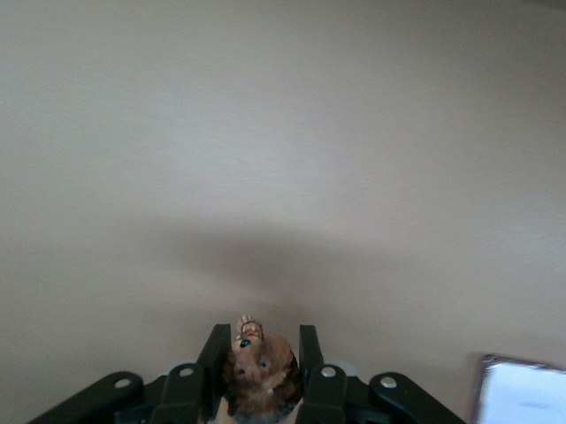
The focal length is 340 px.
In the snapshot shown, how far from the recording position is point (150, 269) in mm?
257

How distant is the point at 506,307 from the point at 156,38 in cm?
34.5

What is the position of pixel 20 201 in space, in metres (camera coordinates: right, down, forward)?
(-0.194, -0.010, 0.249)

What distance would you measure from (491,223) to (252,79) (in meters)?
0.22

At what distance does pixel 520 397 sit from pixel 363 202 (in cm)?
19.9

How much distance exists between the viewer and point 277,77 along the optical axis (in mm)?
257

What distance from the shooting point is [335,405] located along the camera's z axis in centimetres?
9.5

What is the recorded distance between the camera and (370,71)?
0.26m

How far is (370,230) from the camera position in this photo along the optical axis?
0.876 feet

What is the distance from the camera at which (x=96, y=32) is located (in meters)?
0.25

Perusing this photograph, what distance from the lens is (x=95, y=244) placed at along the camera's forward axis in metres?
0.25

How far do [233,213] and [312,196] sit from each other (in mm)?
61

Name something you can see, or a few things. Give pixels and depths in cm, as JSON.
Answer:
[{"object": "reddish-brown lion statue", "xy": [258, 370], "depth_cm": 12.1}]

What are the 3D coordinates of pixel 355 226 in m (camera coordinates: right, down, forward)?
(0.054, 0.008, 0.266)

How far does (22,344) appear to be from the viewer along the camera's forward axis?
0.25 m
